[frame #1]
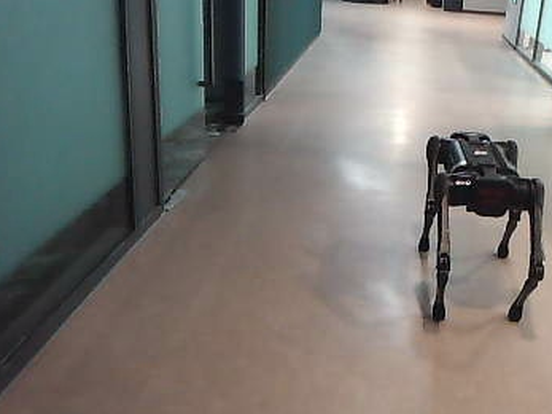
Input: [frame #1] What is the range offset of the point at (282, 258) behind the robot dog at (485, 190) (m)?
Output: 0.51 m.
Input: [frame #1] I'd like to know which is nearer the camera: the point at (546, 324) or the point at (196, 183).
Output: The point at (546, 324).
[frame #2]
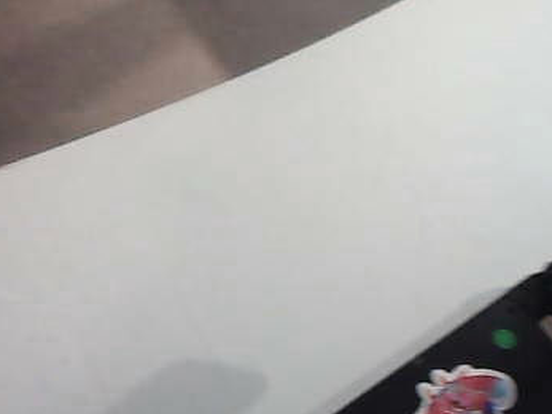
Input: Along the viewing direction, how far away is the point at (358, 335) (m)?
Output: 0.34 m.
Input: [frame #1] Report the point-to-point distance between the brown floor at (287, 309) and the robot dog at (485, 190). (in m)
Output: 0.69 m.
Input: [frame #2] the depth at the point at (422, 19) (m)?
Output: 0.45 m.
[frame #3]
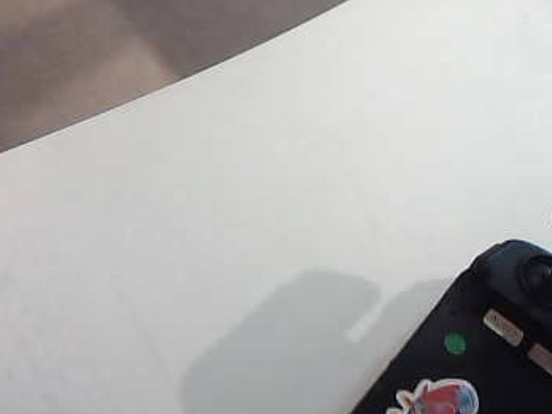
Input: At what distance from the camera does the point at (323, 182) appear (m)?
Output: 0.39 m.
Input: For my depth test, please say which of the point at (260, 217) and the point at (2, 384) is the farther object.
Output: The point at (260, 217).
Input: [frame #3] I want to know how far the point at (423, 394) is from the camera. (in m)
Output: 0.31 m.
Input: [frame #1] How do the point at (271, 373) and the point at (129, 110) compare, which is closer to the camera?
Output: The point at (271, 373).
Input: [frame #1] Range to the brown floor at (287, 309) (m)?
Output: 2.16 m.
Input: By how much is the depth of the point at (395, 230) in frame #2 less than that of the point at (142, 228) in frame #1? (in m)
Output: 2.26 m.
